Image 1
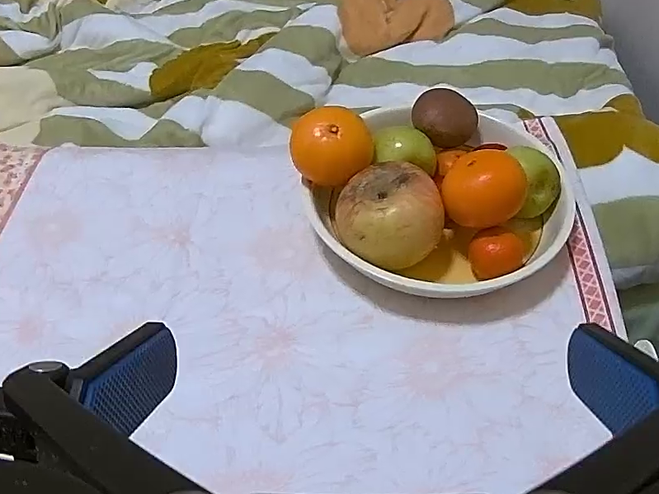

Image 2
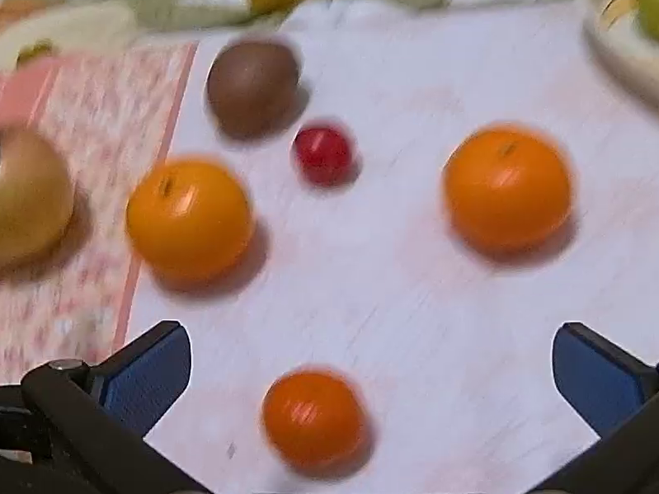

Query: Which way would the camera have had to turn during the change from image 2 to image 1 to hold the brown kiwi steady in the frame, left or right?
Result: right
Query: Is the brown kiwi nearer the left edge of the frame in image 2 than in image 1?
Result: yes
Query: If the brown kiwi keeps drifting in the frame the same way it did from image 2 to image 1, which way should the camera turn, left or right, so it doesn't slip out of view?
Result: right
